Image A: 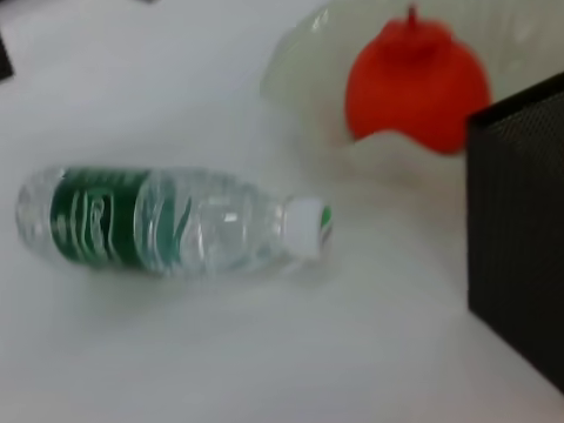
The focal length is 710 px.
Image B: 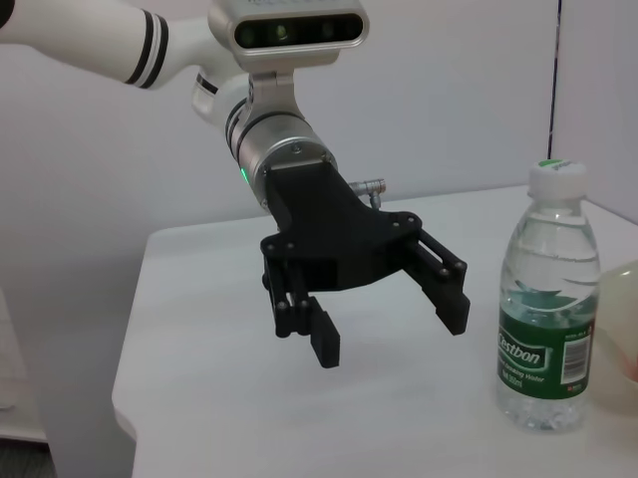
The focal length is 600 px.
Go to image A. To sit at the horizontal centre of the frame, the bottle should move right.
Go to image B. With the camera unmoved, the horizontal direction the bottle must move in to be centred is left.
